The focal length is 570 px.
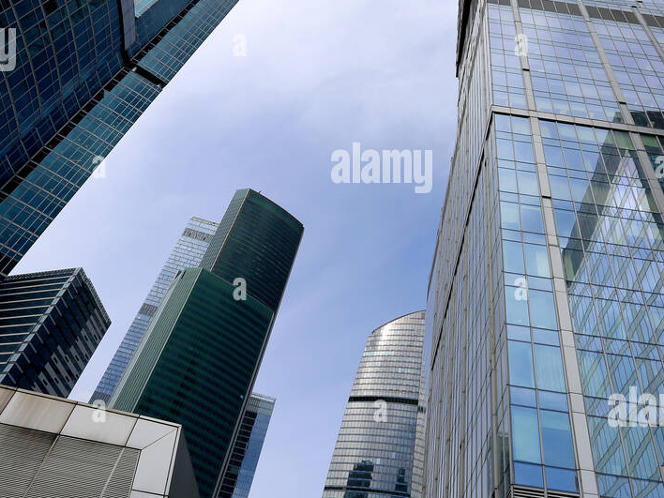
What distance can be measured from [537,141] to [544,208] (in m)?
7.91

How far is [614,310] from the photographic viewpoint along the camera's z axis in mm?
30296

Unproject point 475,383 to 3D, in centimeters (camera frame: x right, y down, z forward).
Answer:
(949, 864, 3695)

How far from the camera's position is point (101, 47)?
5755 centimetres

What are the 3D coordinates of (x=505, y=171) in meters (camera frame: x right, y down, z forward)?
(12.33, -5.55, 38.81)

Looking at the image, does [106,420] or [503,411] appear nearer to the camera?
[106,420]

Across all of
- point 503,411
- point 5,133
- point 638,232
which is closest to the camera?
point 503,411

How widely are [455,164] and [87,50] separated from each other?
1742 inches

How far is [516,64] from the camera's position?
49553 mm

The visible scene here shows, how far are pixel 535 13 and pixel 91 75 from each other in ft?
152

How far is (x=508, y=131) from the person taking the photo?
139 ft

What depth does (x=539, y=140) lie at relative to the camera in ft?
135

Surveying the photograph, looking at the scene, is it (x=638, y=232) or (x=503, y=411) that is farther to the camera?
(x=638, y=232)

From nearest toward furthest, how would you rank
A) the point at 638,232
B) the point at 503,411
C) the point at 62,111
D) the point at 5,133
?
the point at 503,411 → the point at 638,232 → the point at 5,133 → the point at 62,111

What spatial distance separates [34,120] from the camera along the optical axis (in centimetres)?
5119

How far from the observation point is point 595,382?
2734cm

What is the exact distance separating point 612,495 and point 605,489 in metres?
0.36

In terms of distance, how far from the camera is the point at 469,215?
168 ft

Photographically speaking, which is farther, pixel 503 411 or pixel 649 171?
pixel 649 171

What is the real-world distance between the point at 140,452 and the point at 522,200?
2704 cm

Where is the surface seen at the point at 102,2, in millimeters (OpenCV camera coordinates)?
(-21444, -23547, 54578)

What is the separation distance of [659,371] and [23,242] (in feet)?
251

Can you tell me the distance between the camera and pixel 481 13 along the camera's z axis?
61.1 m
